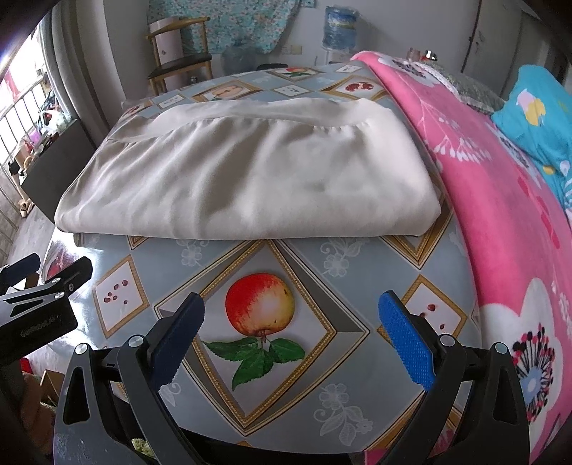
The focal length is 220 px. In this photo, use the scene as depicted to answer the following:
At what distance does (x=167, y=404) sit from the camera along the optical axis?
117 mm

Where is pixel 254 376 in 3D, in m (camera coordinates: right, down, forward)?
(-0.028, 0.103, 0.138)

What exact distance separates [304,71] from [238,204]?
0.513 metres

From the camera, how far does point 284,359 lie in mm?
146

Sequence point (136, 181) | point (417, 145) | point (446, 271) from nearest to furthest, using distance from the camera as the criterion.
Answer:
1. point (446, 271)
2. point (136, 181)
3. point (417, 145)

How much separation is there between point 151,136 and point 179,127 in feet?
0.245

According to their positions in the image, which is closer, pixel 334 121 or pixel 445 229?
pixel 445 229

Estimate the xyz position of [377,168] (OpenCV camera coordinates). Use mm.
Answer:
(90, -72, 215)

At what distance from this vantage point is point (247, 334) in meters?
0.155

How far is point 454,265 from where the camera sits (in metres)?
0.174

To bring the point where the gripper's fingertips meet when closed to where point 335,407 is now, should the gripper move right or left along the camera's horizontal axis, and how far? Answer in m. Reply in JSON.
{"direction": "right", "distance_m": 0.031}

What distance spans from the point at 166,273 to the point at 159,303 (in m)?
0.030

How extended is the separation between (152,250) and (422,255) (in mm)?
267

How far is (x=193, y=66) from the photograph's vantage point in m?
0.897

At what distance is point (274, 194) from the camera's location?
18.8 cm

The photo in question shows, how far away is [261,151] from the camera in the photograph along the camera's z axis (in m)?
0.224

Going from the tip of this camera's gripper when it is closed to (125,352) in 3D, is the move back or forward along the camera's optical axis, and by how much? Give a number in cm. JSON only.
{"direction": "back", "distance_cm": 7.2}

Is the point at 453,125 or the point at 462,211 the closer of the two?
the point at 462,211

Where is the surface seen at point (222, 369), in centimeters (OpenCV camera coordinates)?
(-5.3, 10.1, 13.9)

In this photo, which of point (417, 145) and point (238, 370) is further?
point (417, 145)

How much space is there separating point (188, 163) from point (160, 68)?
142.9 centimetres

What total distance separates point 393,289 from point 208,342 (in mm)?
159

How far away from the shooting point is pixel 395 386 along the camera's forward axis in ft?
0.425

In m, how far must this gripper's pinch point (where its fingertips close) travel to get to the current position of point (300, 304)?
0.044

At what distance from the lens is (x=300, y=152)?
0.225m

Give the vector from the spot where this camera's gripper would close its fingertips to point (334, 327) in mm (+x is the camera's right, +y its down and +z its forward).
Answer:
(32, 34, 30)

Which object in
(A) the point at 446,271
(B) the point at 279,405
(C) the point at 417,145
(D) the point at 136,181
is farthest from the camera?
(C) the point at 417,145
